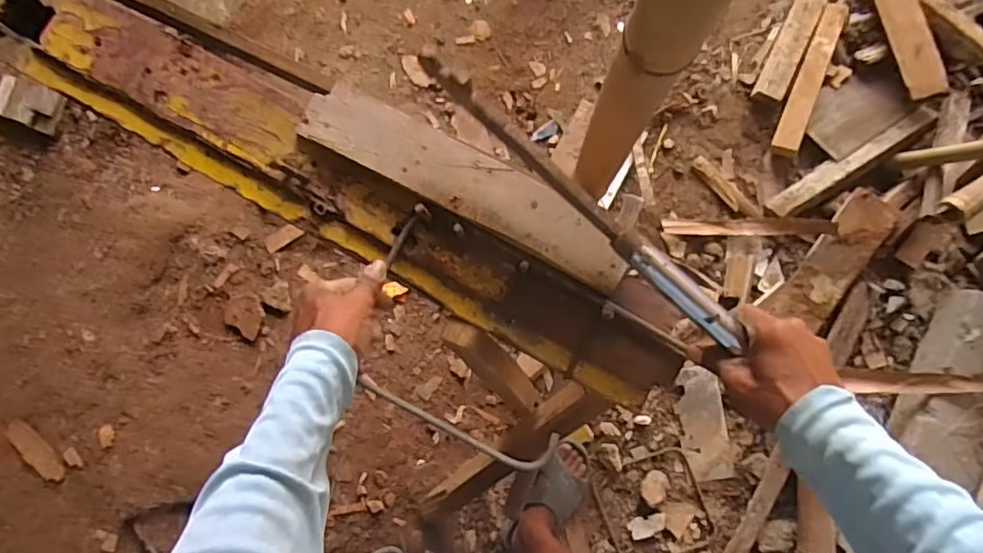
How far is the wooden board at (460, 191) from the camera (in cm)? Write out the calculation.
Edges: (309, 101), (626, 267)
Real span ≈ 33.0 cm
Apparent span = √((626 - 309)² + (267 - 101)²) = 358 px
Focal length ≈ 590 px
Distance from the camera = focal length × real span / apparent span = 590 × 33.0 / 358 = 54.4 cm
